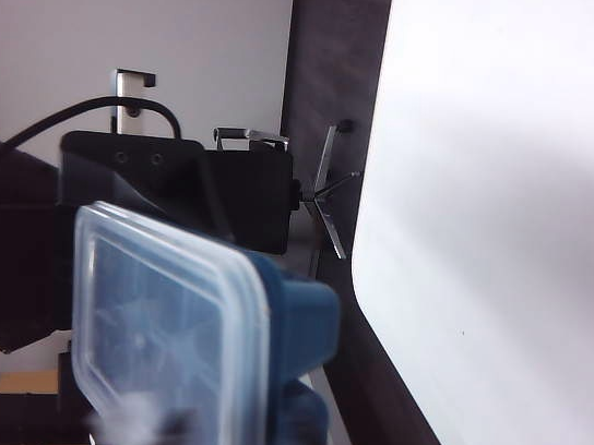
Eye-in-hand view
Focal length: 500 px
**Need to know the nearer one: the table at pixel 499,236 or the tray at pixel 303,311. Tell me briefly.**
The tray is in front.

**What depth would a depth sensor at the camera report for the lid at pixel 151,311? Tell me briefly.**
Roughly 133 millimeters from the viewpoint.

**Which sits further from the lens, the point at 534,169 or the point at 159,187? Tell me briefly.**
The farther one is the point at 534,169.

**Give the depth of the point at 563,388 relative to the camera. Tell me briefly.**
It's 254 millimeters away.

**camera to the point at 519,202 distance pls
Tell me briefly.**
Looks like 285 millimeters.

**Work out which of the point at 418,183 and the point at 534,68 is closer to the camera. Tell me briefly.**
The point at 534,68 is closer to the camera.

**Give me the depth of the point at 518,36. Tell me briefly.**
About 286 millimeters from the camera.

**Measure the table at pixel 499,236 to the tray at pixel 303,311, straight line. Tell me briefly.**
About 223 millimeters apart.

